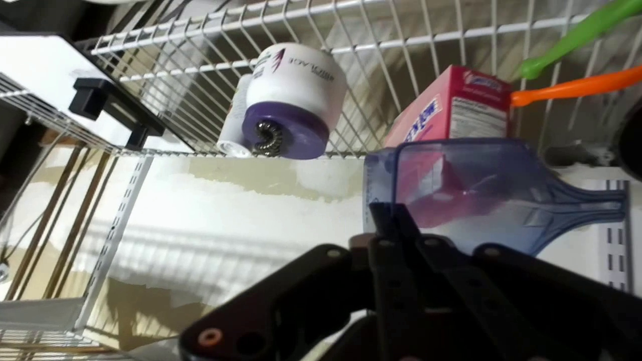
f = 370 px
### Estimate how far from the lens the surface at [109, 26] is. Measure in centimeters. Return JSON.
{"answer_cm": 108.2}

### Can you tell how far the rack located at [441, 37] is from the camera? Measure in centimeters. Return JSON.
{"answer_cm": 32.7}

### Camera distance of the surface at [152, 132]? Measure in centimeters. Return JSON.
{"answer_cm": 60.1}

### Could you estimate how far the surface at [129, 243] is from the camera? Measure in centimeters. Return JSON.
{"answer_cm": 75.2}

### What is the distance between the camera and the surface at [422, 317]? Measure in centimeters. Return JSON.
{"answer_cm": 8.5}

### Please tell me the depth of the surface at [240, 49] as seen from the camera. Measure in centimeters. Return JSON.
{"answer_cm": 40.4}

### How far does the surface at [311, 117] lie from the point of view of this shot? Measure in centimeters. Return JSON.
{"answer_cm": 35.4}

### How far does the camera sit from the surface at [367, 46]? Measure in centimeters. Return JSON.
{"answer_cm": 35.5}

